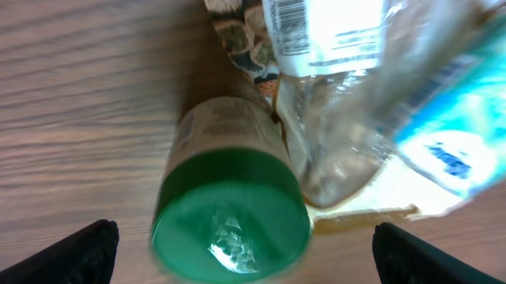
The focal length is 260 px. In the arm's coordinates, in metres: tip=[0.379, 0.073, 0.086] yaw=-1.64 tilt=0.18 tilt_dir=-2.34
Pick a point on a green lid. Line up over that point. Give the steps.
Green lid: pixel (231, 228)
Spot straight below the gripper: (249, 230)
Error right in the image ≈ -0.007 m
Error up in the image ≈ 0.002 m
Image right, in the arm's axes = (cos(yaw), sin(yaw)) = (cos(-1.64), sin(-1.64)) = (-0.069, -0.998)
Image up, in the arm's axes = (-sin(yaw), cos(yaw)) = (0.998, -0.069)
Move = error right × image right + error up × image up = -0.007 × (-0.069, -0.998) + 0.002 × (0.998, -0.069) = (0.002, 0.007) m
Goal = tip + move = (0.379, 0.073) + (0.002, 0.007) = (0.381, 0.080) m
Length of the move = √(0.002² + 0.007²) = 0.007 m
Already lined up (within 0.02 m)? 0.007 < 0.02, so yes
